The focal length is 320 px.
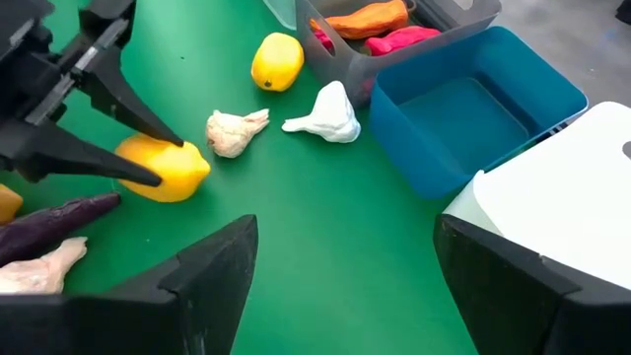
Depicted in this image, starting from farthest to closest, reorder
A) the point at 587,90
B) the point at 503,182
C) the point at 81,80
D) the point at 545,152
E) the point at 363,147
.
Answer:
the point at 587,90, the point at 363,147, the point at 545,152, the point at 503,182, the point at 81,80

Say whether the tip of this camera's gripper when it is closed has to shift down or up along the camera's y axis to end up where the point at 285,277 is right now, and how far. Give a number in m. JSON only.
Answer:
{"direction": "down", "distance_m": 0.066}

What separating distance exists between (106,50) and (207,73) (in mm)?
152

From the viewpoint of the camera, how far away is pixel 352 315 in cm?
26.0

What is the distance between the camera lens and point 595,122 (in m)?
0.299

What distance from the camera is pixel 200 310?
0.212 feet

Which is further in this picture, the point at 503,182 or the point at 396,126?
the point at 396,126

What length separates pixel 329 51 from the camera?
1.082 ft

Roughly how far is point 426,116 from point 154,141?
0.925 feet

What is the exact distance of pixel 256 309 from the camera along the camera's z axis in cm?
25.4

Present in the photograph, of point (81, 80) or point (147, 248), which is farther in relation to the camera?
point (147, 248)

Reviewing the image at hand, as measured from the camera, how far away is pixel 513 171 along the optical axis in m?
0.262

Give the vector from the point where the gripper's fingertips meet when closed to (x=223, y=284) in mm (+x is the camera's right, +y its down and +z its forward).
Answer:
(-32, 7, -34)

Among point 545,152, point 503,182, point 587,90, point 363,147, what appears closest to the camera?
point 503,182

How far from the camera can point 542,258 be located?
71 mm

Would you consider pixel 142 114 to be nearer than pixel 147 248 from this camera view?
Yes

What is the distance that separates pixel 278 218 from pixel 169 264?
0.730 ft

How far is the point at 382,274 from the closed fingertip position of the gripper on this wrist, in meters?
0.188

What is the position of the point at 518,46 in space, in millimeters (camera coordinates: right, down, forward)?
(221, -142, 346)

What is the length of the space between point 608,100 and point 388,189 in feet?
6.517

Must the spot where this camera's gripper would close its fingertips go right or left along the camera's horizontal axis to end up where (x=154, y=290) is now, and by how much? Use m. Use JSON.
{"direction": "left", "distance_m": 0.041}

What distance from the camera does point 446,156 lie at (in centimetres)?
34.3

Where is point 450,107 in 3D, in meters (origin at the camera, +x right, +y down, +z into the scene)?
(0.159, -0.081, 0.377)

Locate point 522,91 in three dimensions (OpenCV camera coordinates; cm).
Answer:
(23.4, -9.7, 36.0)

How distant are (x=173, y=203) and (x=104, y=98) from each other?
103 mm

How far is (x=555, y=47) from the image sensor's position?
1.801 meters

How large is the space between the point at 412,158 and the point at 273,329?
189 millimetres
